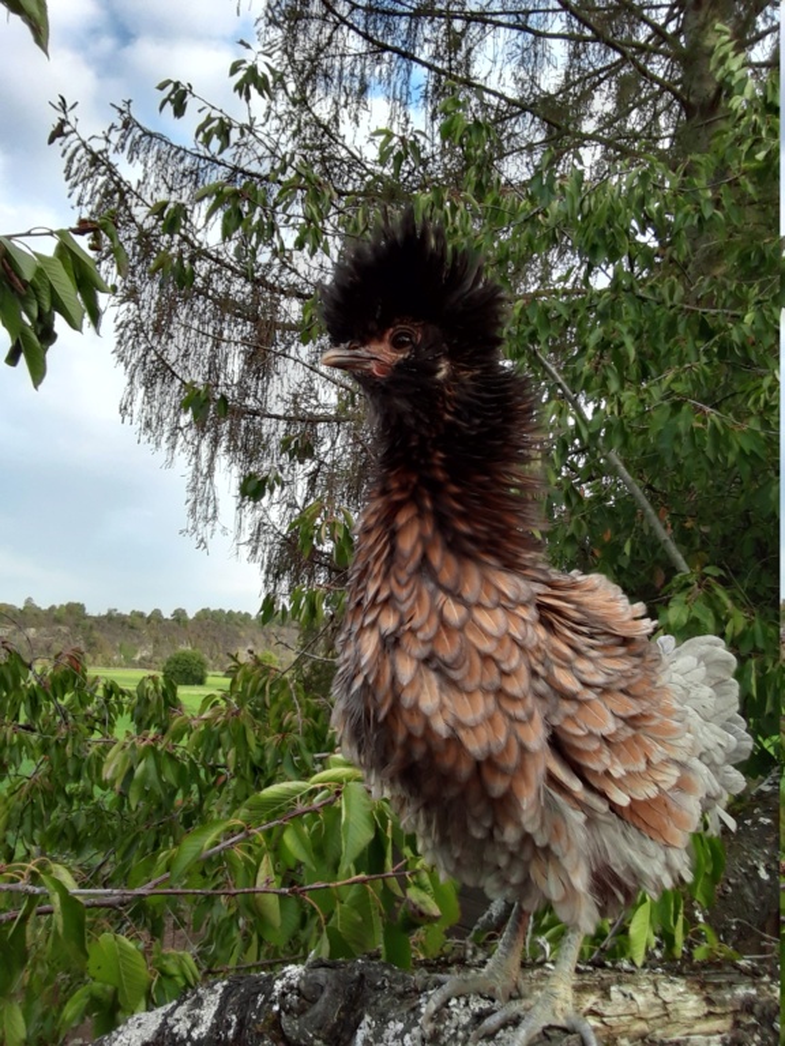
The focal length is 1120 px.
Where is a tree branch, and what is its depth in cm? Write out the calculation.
Pixel: (622, 471)
Edge pixels: (537, 349), (687, 572)
Span in pixels = sqrt((687 - 537)**2 + (572 - 349)**2) = 269 px
True span ~ 30.0 cm
Depth = focal length * true span / span in pixels = 1120 * 30.0 / 269 = 124.9 cm
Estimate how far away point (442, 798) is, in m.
0.78
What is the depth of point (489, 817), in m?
0.77
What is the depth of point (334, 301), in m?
0.81
